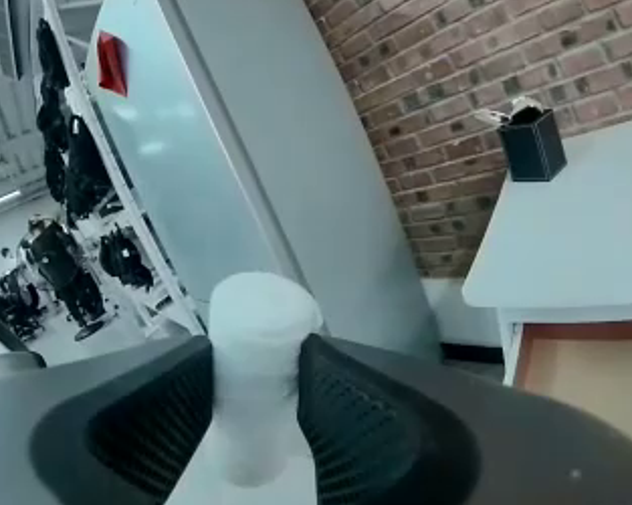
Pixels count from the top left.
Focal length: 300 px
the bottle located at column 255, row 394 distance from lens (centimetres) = 10.7
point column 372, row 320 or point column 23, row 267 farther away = point column 23, row 267
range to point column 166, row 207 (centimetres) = 75.3
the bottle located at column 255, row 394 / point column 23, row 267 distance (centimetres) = 639.9
